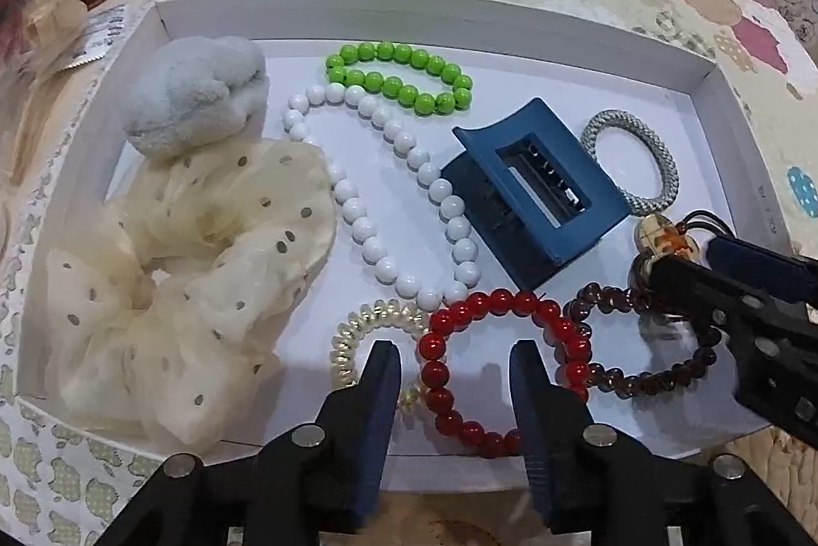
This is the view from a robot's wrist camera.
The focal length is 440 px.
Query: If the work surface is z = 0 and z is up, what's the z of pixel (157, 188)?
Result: about 3.6 cm
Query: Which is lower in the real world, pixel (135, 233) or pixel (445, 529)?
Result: pixel (445, 529)
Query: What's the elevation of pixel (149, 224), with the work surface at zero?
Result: about 3.3 cm
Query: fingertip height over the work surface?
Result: about 3.2 cm
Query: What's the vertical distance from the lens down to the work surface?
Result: about 16.4 cm
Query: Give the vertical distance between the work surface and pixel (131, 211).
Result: about 3.2 cm
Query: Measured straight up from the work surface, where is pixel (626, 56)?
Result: about 1.7 cm
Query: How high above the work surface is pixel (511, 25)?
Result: about 2.2 cm
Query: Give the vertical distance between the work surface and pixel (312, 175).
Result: about 1.9 cm
